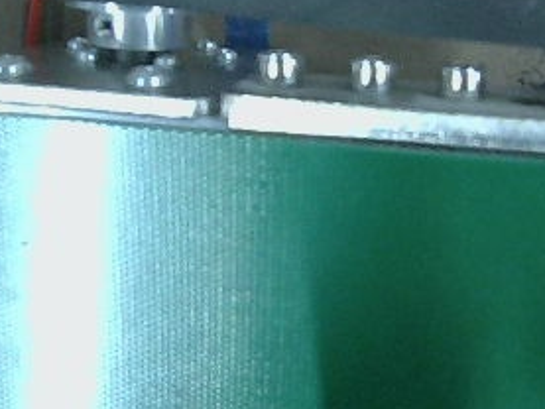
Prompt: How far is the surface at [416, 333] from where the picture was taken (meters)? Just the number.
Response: 0.139

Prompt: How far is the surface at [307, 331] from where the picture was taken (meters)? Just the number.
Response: 0.141

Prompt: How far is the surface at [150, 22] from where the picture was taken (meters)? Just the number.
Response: 0.167

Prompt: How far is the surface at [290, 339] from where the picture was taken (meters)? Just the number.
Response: 0.142

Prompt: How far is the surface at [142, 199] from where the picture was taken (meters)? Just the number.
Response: 0.142

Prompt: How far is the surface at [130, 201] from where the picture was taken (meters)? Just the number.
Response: 0.143

